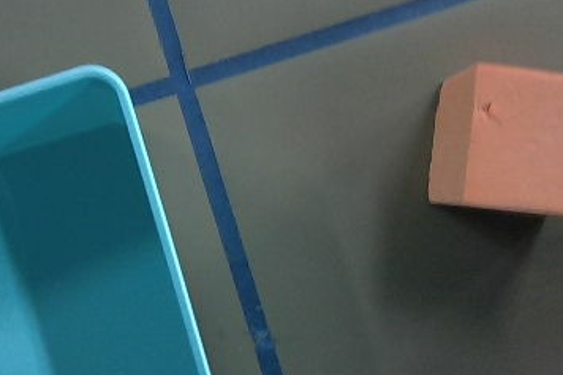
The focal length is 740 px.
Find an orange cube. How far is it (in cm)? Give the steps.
Position in the image: (522, 136)
Edge pixels: (515, 210), (531, 70)
Size in the image = √((531 − 515)² + (210 − 70)²) = 141 px
True size ≈ 6.1 cm
Depth = focal length × true size / size in the image = 740 × 6.1 / 141 = 32.0 cm
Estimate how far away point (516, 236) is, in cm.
37.5
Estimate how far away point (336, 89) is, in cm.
37.6
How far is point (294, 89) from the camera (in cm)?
37.6
